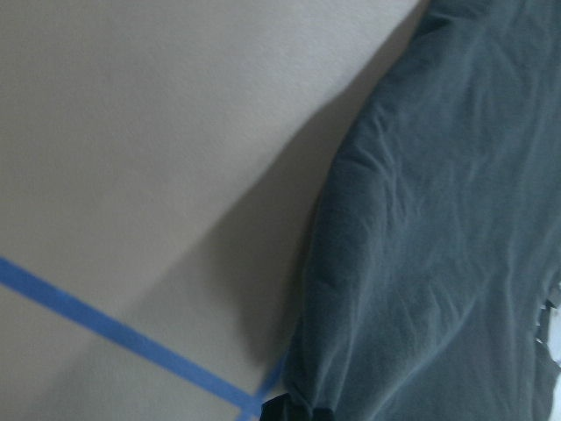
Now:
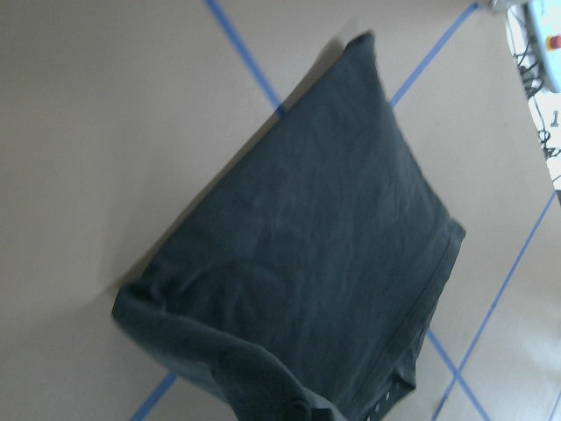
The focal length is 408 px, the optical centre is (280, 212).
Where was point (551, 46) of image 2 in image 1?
out of view
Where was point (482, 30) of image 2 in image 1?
out of view
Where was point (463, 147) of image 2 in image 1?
out of view
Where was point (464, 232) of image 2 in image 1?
out of view
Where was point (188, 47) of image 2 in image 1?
out of view
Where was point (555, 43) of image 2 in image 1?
out of view
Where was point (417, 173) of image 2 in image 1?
out of view
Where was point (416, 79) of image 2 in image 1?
out of view
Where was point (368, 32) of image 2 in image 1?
out of view
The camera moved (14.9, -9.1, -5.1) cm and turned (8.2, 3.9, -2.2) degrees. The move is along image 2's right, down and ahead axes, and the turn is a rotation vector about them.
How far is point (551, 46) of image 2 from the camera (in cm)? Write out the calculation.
In image 1: out of view, so can't triangulate
Depth ≈ 84.3 cm
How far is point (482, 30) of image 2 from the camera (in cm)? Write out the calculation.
In image 1: out of view, so can't triangulate
Depth ≈ 56.9 cm
